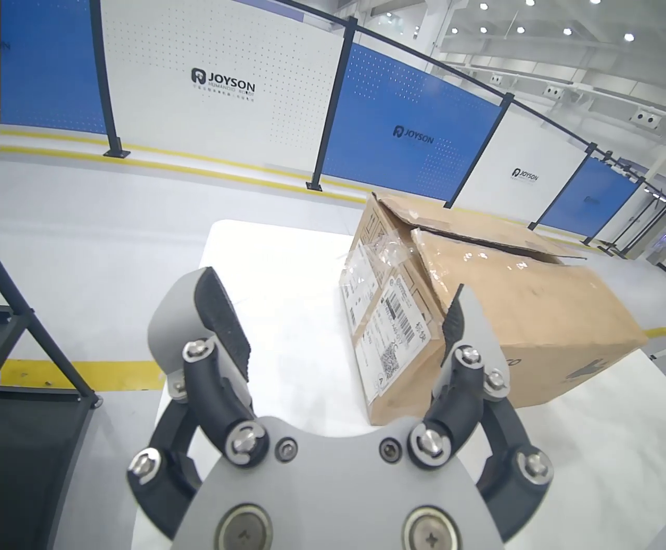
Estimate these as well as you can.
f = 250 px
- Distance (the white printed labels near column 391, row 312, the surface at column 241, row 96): 2.1 meters
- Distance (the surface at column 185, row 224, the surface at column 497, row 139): 2.6 meters
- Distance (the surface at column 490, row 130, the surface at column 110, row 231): 2.8 meters
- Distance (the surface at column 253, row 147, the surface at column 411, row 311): 2.2 meters
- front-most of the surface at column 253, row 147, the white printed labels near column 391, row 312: The white printed labels near column 391, row 312
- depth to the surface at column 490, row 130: 2.1 meters
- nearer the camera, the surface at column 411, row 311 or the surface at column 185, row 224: The surface at column 411, row 311
